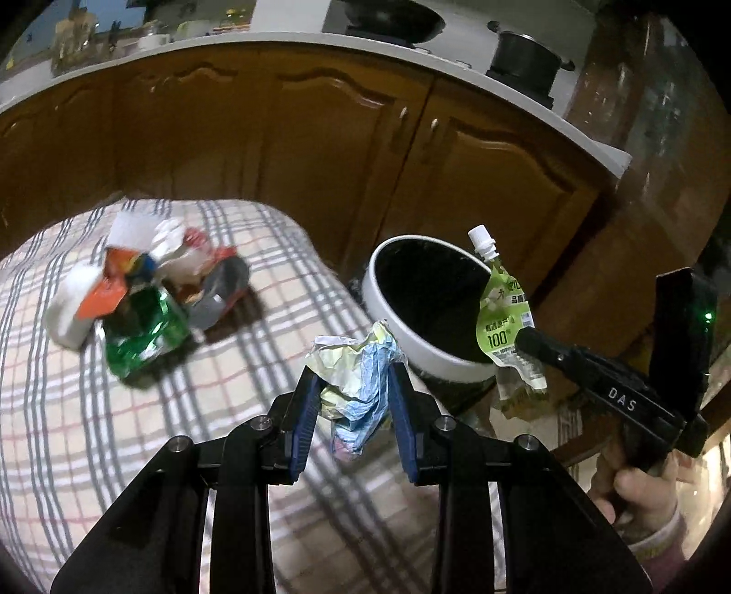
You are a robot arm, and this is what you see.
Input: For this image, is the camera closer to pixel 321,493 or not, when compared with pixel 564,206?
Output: yes
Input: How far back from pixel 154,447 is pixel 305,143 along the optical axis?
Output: about 0.498 metres
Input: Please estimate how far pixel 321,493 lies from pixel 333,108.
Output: about 0.704 metres
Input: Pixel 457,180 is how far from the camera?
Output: about 0.570 metres
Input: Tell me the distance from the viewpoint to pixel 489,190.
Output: about 0.553 metres
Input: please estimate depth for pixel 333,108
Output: about 0.555 metres
